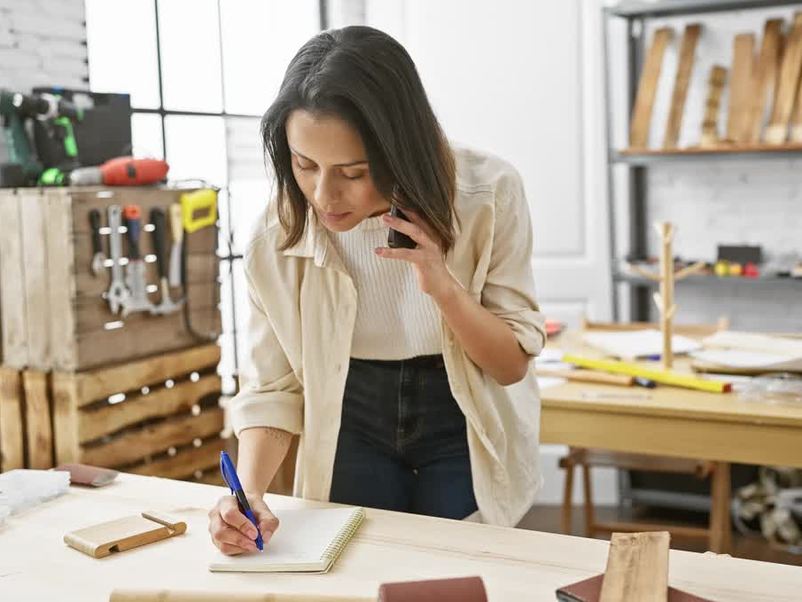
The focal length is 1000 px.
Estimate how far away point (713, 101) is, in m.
4.387
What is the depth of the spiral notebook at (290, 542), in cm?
135.0
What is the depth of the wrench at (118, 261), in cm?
284.6
